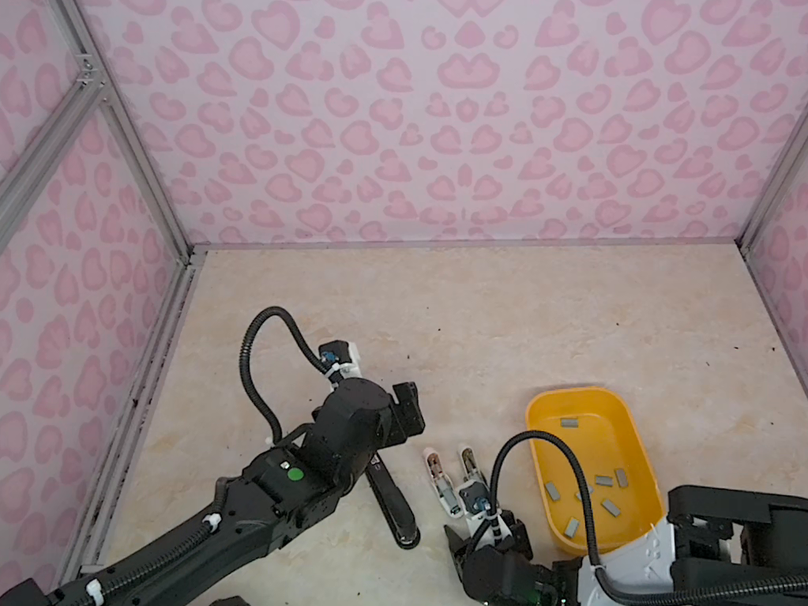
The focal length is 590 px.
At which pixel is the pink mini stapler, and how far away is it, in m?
(430, 456), 0.869 m
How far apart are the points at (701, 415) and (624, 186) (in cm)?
46.0
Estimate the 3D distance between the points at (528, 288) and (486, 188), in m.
0.214
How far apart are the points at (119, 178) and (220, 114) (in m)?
0.217
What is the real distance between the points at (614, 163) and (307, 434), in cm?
80.3
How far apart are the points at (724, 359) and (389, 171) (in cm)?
70.4
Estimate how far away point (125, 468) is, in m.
0.951
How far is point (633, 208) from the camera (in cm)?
121.2
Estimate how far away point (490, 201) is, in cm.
119.1
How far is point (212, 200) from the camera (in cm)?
118.4
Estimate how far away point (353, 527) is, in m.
0.869
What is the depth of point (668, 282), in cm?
118.5
